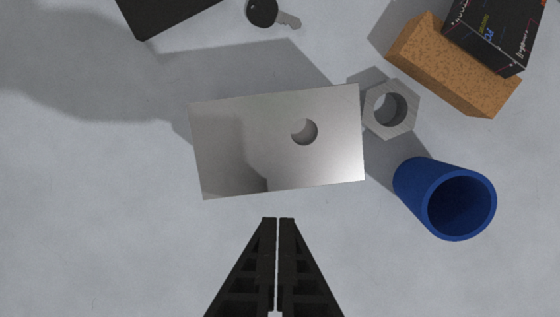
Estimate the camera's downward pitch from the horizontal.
~78°
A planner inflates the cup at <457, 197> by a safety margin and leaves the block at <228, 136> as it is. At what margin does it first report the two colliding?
~4 cm
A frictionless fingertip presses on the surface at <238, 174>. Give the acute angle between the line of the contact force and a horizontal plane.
~90°
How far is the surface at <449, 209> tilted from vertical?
~4°
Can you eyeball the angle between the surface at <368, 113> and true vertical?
~90°
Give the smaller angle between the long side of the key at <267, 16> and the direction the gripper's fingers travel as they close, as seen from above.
~18°
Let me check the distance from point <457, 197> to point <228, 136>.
~17 cm
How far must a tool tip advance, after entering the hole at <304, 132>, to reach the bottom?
~1 cm
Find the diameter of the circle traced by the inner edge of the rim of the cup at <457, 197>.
~4 cm
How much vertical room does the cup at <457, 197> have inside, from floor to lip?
~6 cm
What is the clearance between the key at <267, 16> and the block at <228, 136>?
~4 cm
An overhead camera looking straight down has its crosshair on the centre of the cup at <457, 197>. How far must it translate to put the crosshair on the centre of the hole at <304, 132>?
~11 cm
